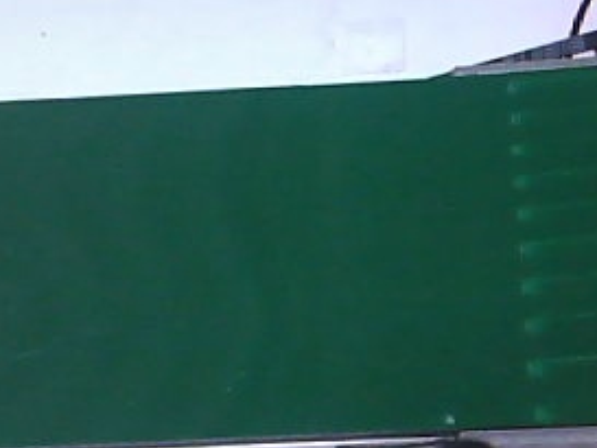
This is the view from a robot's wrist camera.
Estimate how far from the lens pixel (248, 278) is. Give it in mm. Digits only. 341
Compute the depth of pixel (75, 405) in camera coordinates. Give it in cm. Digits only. 32
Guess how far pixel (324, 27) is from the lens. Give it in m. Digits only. 0.53
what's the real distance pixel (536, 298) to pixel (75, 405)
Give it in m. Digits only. 0.14
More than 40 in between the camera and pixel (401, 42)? no
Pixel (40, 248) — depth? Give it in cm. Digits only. 37
